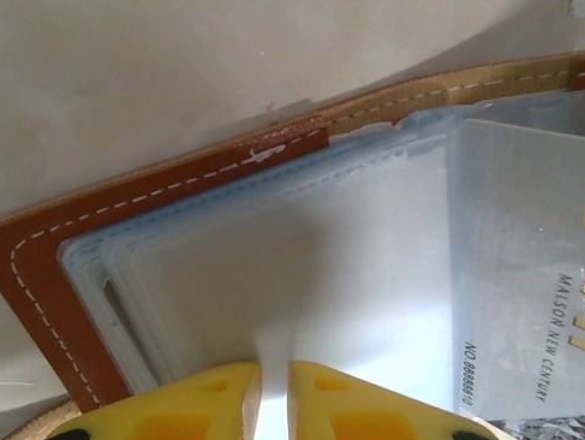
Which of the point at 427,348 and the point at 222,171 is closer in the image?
the point at 222,171

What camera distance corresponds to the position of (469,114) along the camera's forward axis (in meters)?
0.083

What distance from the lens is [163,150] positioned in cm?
7.4

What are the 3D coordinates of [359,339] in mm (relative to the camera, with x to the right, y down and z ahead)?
(13, 24, 97)

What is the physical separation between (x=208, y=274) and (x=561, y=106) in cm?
6.7

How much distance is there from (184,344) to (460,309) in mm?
58

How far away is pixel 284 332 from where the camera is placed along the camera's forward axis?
89mm

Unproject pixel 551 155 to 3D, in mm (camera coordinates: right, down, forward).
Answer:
(40, -10, 74)

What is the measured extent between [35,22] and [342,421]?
0.227 ft

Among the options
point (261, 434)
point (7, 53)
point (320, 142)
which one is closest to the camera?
point (7, 53)

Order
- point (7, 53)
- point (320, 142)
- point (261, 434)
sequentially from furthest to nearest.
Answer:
1. point (261, 434)
2. point (320, 142)
3. point (7, 53)

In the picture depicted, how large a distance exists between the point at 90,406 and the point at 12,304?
0.027 m

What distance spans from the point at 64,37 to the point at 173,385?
0.181 ft

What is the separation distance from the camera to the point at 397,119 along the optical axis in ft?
0.277

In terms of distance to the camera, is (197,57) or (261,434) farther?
(261,434)

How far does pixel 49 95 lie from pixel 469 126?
6.6 centimetres

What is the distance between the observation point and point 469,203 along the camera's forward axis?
8.7 cm

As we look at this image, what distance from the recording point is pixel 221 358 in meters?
0.086

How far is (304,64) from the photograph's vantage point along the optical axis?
75 mm

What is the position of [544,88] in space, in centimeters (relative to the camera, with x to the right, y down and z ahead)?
(4.3, -2.2, 8.2)

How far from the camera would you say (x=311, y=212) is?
0.078 metres

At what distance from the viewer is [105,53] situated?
6.3cm
